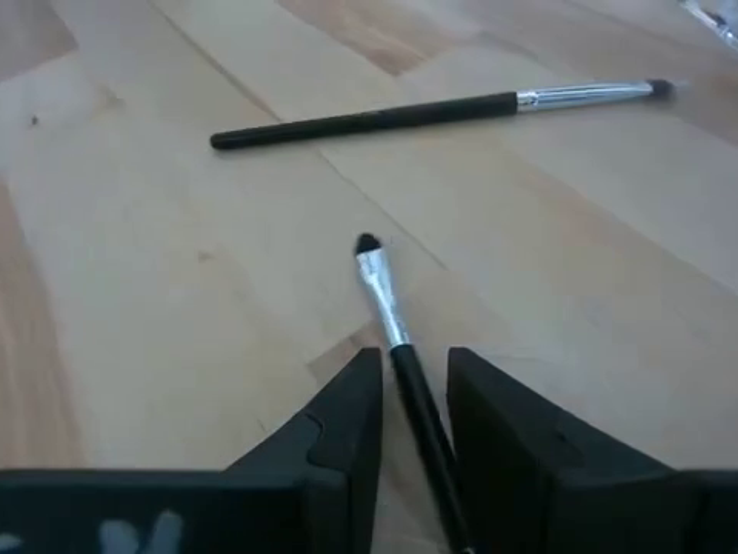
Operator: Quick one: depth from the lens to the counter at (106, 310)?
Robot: 5.5 in.
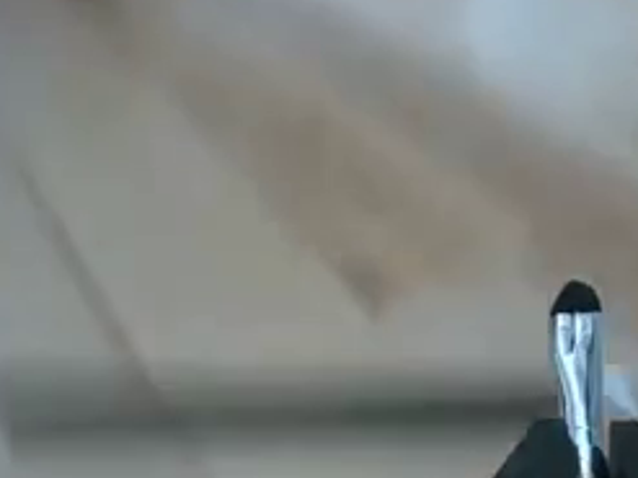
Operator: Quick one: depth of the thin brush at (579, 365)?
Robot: 4.1 in.
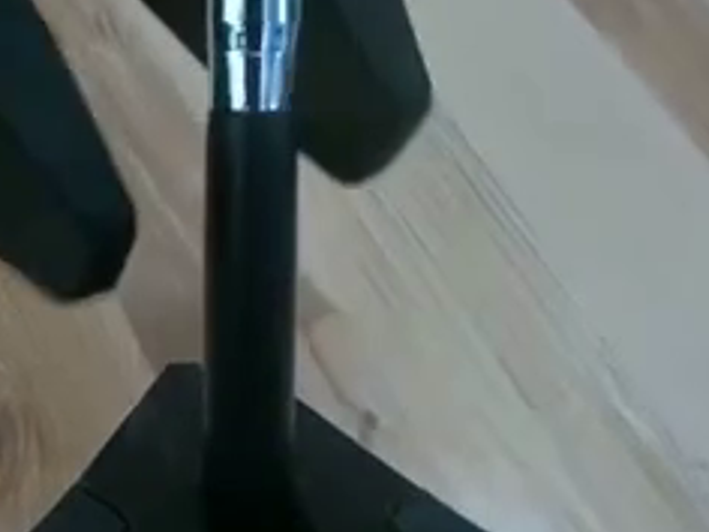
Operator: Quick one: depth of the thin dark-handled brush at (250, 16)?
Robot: 2.9 in.
